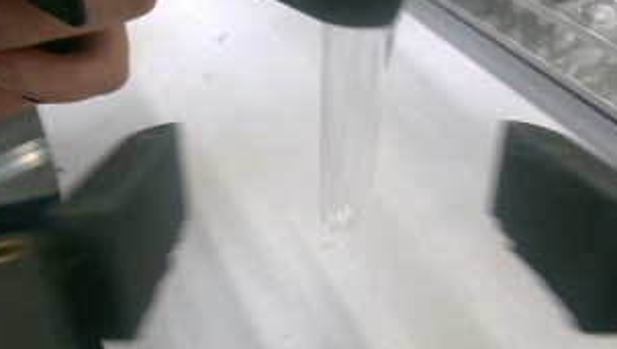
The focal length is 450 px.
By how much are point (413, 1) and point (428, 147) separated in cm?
13.8

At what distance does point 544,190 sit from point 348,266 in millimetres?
127

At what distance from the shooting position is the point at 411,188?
8.79 inches

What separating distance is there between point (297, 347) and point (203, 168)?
0.11 meters

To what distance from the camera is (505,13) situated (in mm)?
262

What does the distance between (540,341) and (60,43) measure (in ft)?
0.66

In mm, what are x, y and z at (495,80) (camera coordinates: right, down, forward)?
(111, -56, 262)

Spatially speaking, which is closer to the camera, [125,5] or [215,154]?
[125,5]

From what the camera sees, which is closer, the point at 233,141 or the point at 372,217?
the point at 372,217

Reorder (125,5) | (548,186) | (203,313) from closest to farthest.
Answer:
(548,186) → (125,5) → (203,313)

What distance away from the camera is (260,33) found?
31.2cm

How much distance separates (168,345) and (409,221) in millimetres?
120

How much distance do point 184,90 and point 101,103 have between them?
0.182ft

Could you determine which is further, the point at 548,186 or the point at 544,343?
the point at 544,343

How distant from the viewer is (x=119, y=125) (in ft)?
0.89

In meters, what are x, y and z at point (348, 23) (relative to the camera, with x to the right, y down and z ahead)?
(0.006, -0.024, 0.069)

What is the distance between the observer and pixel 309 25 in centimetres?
31.3

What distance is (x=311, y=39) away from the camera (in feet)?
0.99

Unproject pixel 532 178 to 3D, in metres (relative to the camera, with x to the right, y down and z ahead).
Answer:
(0.044, 0.001, 0.086)

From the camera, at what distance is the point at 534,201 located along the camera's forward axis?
87 mm

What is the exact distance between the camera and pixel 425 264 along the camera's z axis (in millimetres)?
199

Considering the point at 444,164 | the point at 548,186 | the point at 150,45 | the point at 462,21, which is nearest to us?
the point at 548,186

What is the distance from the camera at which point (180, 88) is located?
0.29 meters
